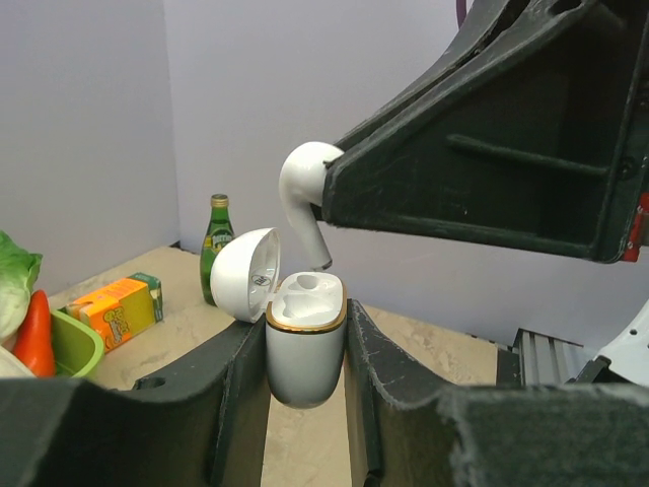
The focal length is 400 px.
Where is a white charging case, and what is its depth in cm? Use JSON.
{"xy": [305, 309], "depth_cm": 10.9}
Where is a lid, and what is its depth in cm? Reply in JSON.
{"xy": [244, 274], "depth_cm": 10.3}
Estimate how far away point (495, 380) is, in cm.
56.2
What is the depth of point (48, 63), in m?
0.564
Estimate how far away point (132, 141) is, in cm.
72.8
